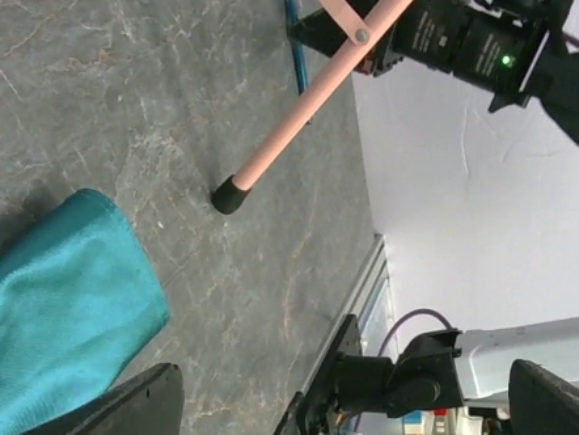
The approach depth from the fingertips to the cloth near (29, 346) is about 5.2 centimeters.
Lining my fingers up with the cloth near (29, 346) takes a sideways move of 12.8 centimeters left.
